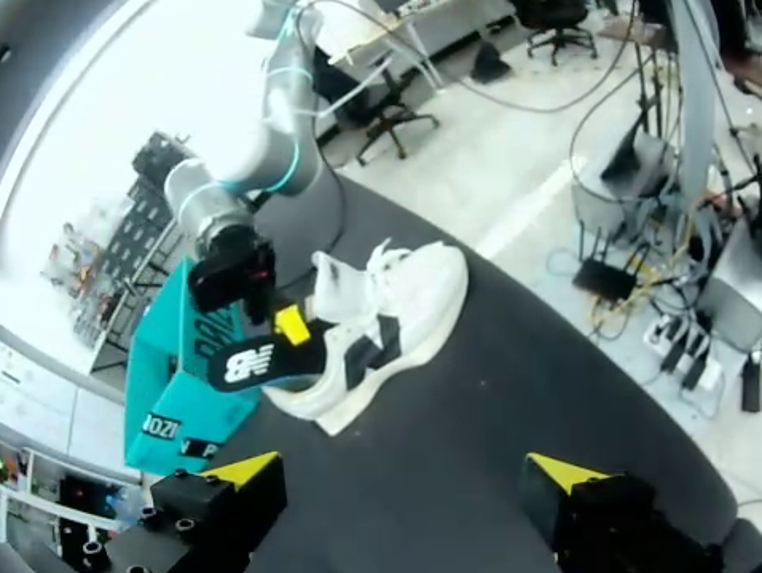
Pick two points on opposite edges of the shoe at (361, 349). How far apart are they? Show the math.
True span ≈ 25.1 cm
Opposite edges: (329, 433), (401, 249)
Span in the image = √((401 - 329)² + (433 - 249)²) = 198 px
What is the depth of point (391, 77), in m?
1.72
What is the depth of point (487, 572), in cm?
26.0
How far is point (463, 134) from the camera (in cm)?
191.2
